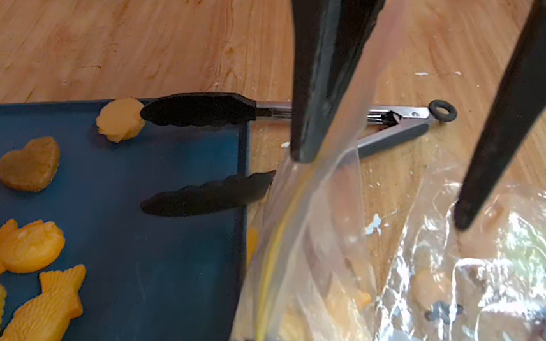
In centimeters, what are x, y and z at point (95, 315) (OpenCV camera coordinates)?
(-11.3, 8.5, 28.0)

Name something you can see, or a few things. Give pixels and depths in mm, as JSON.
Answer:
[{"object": "blue tray", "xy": [159, 282], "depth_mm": 291}]

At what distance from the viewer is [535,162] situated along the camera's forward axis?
33.9cm

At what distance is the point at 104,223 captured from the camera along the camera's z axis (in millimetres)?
318

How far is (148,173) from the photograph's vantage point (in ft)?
1.124

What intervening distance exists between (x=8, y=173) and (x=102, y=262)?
0.115 meters

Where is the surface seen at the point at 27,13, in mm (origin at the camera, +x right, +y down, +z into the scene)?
(-297, -179, 494)

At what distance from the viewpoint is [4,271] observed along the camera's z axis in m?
0.299

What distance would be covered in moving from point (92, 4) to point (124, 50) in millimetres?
108

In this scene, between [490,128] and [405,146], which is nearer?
[490,128]

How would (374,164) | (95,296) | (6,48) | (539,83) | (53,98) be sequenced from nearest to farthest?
1. (539,83)
2. (95,296)
3. (374,164)
4. (53,98)
5. (6,48)

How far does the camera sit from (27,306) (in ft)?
0.896

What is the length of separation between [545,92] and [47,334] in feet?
0.913

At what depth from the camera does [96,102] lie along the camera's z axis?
0.384 m

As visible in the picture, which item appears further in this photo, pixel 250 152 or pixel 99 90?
pixel 99 90

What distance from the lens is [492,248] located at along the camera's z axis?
11.58 inches

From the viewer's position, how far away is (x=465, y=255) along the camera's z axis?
0.294 m

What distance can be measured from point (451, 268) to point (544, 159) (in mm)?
127
